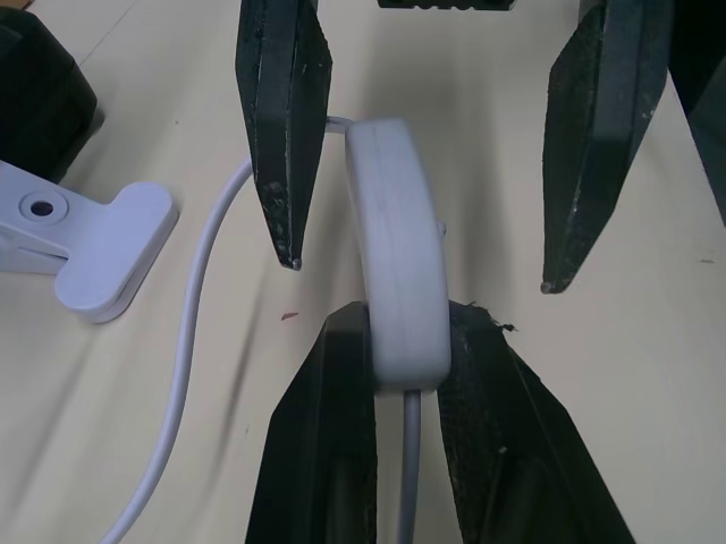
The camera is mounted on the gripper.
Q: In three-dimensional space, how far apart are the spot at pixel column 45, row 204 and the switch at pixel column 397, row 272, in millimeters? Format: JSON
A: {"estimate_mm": 191}
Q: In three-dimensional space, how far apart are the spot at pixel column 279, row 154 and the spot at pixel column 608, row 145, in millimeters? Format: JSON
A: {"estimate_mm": 60}
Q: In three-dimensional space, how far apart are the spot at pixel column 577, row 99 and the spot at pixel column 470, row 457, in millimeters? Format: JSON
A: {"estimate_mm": 71}
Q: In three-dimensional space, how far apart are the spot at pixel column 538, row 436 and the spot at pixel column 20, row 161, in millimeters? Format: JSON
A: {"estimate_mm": 279}
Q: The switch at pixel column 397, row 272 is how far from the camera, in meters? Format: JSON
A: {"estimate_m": 0.077}
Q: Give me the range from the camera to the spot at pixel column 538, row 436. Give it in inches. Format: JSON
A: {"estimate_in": 2.4}
